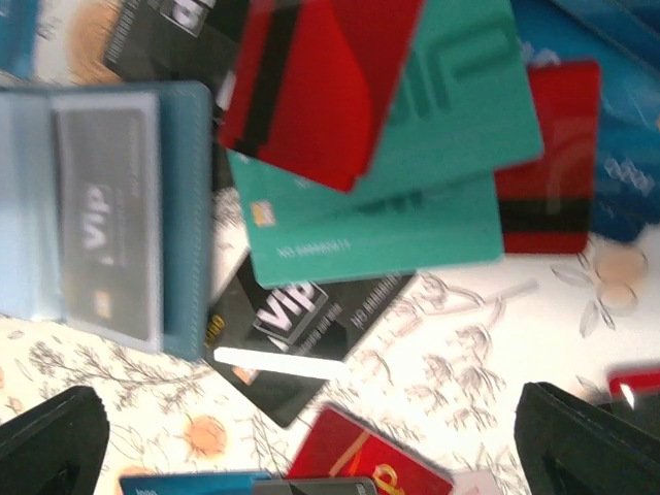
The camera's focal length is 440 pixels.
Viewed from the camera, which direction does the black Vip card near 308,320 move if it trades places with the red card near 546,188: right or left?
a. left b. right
b
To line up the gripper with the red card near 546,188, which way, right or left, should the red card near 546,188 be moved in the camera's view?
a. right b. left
b
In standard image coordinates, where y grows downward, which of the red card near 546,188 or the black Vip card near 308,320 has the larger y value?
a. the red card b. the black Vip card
b
